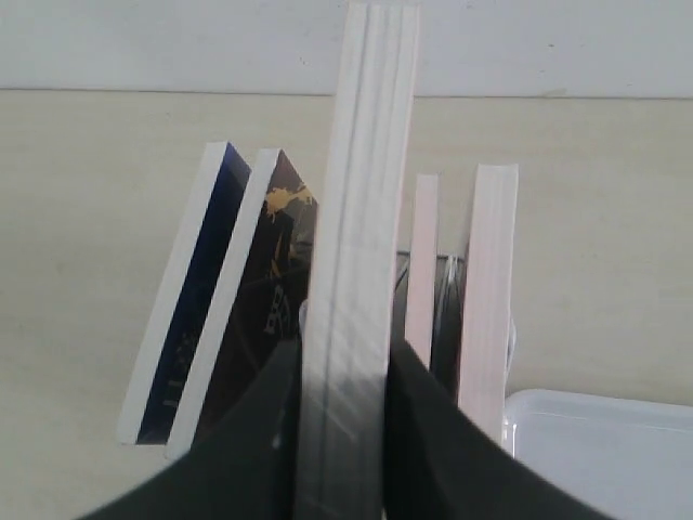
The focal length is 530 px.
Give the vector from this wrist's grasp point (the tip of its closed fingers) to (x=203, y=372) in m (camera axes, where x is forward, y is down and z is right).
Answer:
(0.106, 0.025, -0.059)

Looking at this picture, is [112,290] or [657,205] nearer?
[657,205]

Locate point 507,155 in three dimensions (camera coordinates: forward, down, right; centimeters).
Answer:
(46.5, -7.1, 14.1)

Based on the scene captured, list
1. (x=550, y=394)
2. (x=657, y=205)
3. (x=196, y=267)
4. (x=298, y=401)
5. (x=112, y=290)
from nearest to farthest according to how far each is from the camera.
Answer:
(x=298, y=401), (x=196, y=267), (x=550, y=394), (x=657, y=205), (x=112, y=290)

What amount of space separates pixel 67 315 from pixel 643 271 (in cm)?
48.7

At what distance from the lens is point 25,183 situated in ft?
1.829

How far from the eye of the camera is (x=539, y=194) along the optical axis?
0.447 metres

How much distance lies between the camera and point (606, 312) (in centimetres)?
40.3

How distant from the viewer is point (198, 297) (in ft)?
0.842

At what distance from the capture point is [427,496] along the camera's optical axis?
0.064m

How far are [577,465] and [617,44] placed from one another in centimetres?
30.4

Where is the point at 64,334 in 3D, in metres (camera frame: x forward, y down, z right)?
(0.483, 0.087, -0.251)

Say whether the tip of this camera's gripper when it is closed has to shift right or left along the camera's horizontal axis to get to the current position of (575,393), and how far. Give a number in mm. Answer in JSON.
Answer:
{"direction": "right", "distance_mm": 164}

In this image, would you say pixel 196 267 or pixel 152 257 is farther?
pixel 152 257

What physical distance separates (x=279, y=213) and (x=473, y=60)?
0.257 metres

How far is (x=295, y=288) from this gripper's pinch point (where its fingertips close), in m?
0.181

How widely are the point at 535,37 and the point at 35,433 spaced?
0.515m

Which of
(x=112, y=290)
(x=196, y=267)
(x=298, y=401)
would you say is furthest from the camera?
(x=112, y=290)

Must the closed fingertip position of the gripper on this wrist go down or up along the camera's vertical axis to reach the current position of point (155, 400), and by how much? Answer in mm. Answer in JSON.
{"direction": "down", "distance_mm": 39}

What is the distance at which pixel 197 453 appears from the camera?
69mm

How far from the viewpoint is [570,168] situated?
450mm

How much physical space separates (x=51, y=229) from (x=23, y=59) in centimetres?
17.8

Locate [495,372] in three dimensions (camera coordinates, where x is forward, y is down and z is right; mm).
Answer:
(204, 52, 57)

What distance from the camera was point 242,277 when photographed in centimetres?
24.1

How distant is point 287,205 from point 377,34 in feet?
0.592

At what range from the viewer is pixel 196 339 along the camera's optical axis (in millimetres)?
257

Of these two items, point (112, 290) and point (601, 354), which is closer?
point (601, 354)
